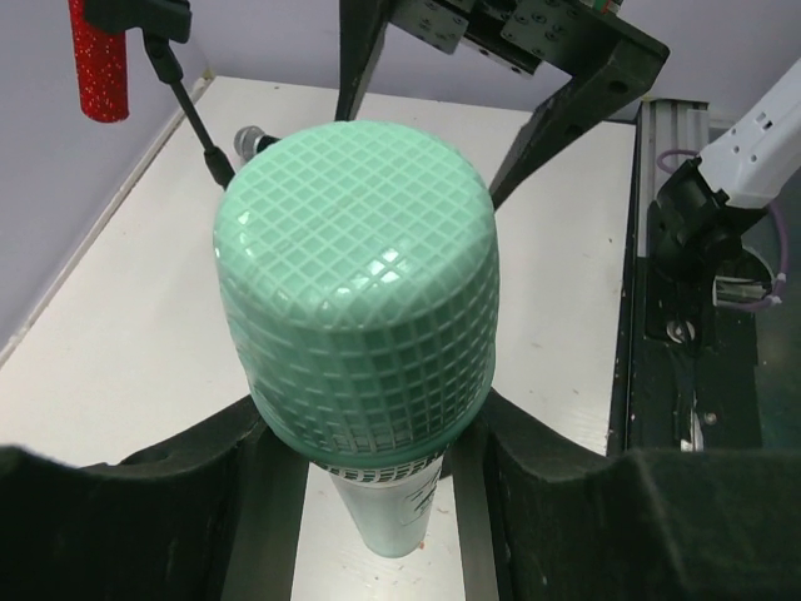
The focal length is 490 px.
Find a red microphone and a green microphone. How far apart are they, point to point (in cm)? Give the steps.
Red microphone: at (102, 59), depth ≈ 41.1 cm
Green microphone: at (357, 237), depth ≈ 6.3 cm
Offset across the image ≈ 32.0 cm
Depth offset = 41.1 - 6.3 = 34.8 cm
Distance = sqrt(offset across the image^2 + depth offset^2) = sqrt(32.0^2 + 34.8^2) = 47.3 cm
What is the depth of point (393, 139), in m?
0.073
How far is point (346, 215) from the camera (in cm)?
6.5
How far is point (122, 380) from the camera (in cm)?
57.1
